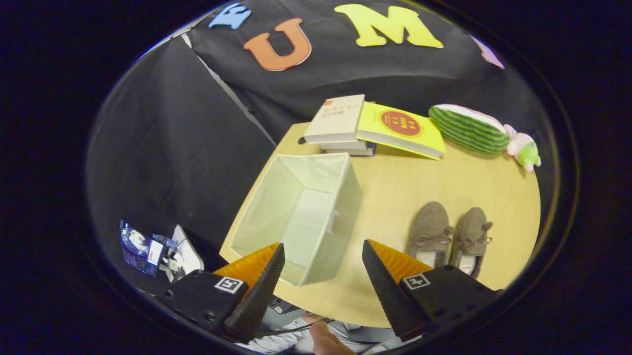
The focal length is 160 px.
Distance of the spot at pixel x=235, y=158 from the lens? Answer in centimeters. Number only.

87.2

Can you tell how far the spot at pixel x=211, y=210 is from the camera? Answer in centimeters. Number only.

78.8

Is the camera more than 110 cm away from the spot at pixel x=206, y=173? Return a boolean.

False

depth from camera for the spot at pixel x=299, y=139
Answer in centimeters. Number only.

69.1

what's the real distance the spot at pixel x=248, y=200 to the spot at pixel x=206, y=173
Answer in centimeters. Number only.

41.3

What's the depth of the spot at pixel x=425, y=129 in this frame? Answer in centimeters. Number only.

40.7

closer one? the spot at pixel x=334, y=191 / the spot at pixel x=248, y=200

spot at pixel x=334, y=191

